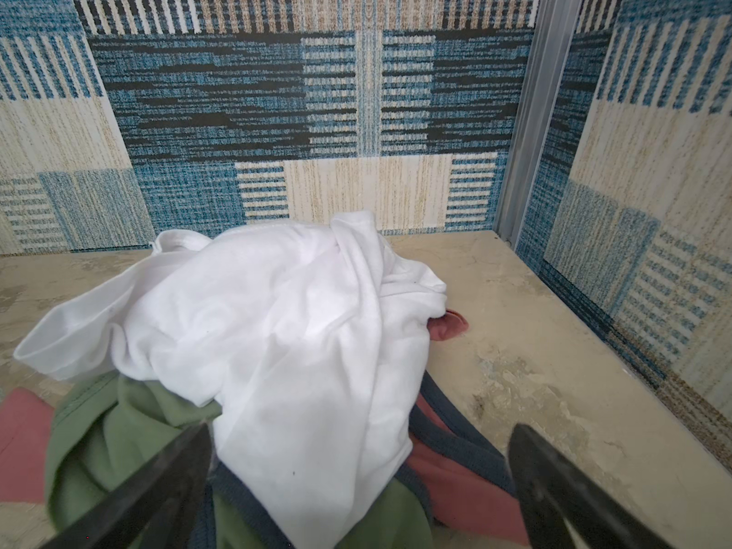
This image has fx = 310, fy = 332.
- versus the white garment located at (274, 319), is the red fabric located at (444, 326) farther or closer in camera depth?
- Farther
- In the image, should the white garment located at (274, 319) move up or down to reach the olive-green garment located at (91, 422)?
- Down
- Quick question: does the red fabric located at (444, 326) need to move left to line up with the motionless gripper? True or false?
- True
- If the robot picked up the red fabric located at (444, 326), which way would it have to carry it in the image to reach the olive-green garment located at (91, 422), down or up?
- Down
